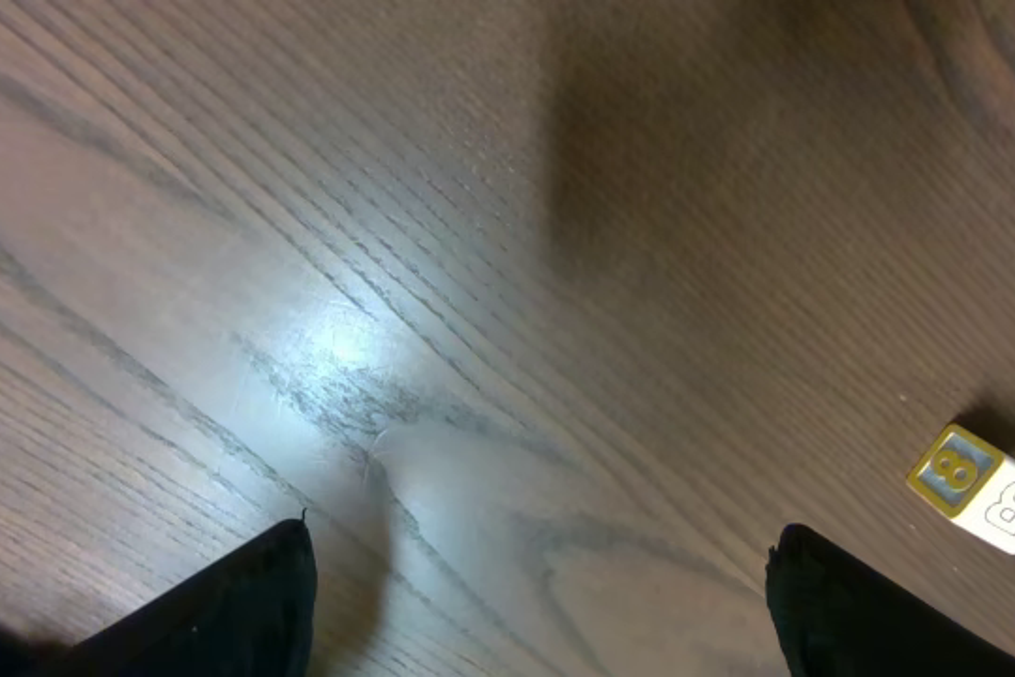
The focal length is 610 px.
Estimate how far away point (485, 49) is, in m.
0.192
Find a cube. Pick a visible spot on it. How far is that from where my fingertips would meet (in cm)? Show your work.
Where the fingertips would meet: at (538, 556), depth ≈ 9.5 cm
Cube: at (997, 499), depth ≈ 20.9 cm
Ahead = object depth - fingertip depth = 20.9 - 9.5 = 11.4 cm
Right of the fingertips ≈ 15.8 cm
Down from the fingertips ≈ 2.2 cm
Straight-line distance = sqrt(ahead^2 + right^2 + down^2) = sqrt(11.4^2 + 15.8^2 + 2.2^2) = 19.6 cm
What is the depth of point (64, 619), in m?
0.246
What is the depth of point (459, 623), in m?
0.253
